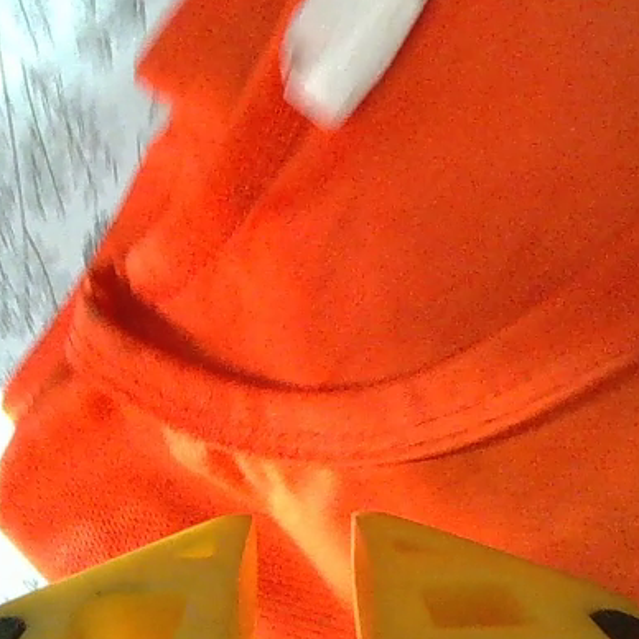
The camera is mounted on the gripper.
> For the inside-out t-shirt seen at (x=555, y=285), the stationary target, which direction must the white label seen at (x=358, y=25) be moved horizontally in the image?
right
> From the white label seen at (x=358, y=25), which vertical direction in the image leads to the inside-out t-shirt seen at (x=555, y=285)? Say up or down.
down
